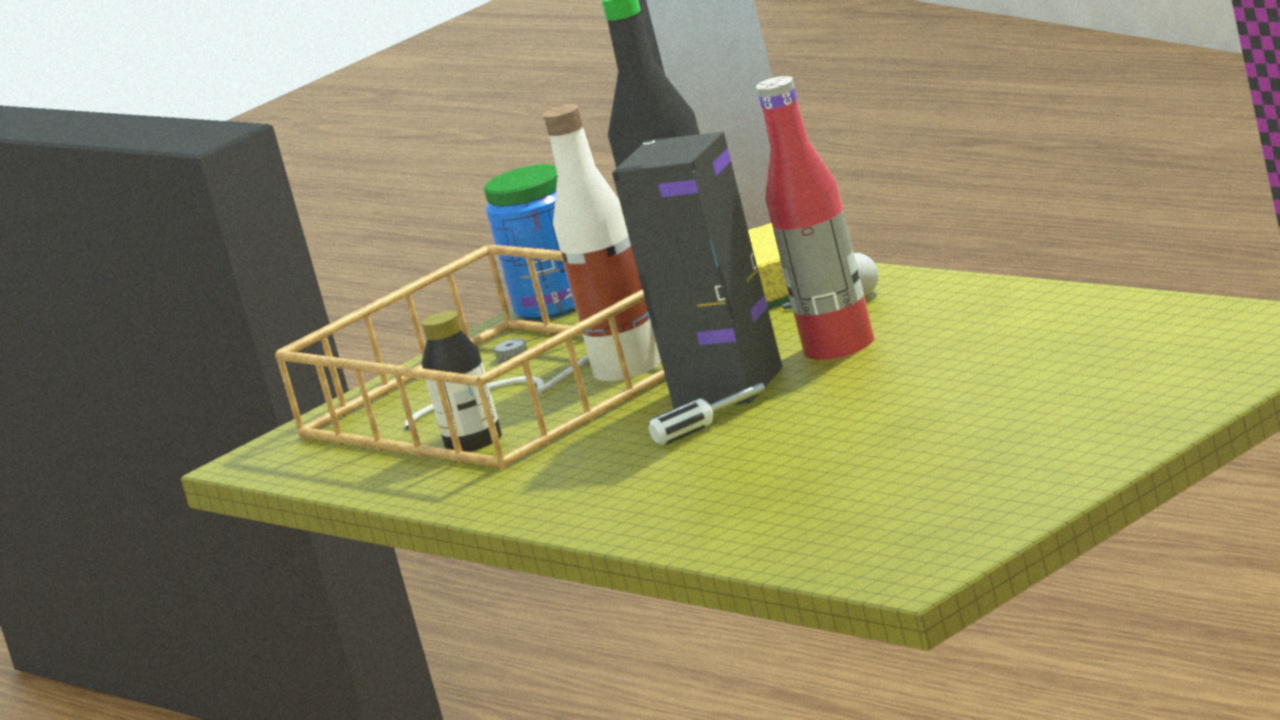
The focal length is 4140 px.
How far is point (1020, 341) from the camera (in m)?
3.317
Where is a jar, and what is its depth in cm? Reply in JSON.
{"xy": [530, 228], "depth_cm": 364.6}
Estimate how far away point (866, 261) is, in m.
3.503
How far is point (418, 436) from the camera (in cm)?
341.0
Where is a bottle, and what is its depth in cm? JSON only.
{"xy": [811, 233], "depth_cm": 335.4}
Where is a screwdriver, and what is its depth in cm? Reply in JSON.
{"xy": [693, 416], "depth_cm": 329.3}
